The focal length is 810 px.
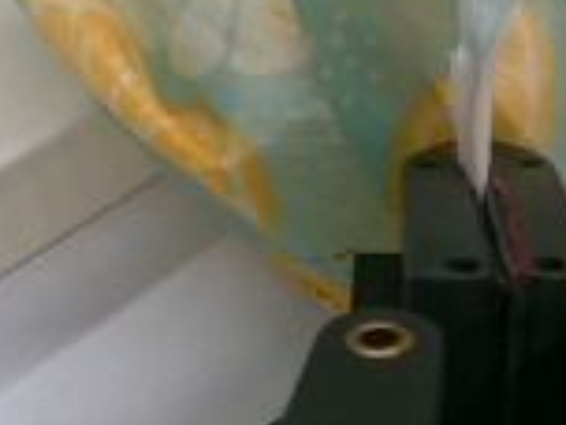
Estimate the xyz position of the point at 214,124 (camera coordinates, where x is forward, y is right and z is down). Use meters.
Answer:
(0.147, -0.012, -0.016)

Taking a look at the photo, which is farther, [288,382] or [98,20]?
[288,382]

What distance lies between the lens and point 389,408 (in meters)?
0.06

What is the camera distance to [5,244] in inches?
7.02

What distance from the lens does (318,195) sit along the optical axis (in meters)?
0.14

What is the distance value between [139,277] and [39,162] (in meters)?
0.04

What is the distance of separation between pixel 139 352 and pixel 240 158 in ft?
0.18

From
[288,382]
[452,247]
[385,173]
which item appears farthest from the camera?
[288,382]

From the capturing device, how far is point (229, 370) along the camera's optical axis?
0.17 m

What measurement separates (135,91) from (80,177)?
0.151 feet

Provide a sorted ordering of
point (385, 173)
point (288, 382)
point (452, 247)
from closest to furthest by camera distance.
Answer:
point (452, 247) → point (385, 173) → point (288, 382)

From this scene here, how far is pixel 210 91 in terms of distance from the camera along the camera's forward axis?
14.5cm

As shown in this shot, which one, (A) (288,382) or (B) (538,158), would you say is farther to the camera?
(A) (288,382)

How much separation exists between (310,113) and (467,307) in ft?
0.22

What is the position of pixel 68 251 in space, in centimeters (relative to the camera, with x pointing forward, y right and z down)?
(19.1, -4.7, 0.8)

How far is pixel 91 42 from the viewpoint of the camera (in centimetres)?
13.6

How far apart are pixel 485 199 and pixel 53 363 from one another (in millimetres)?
113

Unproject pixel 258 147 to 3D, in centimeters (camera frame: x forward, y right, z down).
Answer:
(14.5, -0.4, -1.2)

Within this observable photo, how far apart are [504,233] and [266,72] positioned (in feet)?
0.23

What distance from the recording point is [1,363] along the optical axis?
6.95 inches

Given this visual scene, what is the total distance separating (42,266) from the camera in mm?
189

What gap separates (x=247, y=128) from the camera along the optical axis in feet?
0.47

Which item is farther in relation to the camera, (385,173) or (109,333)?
(109,333)
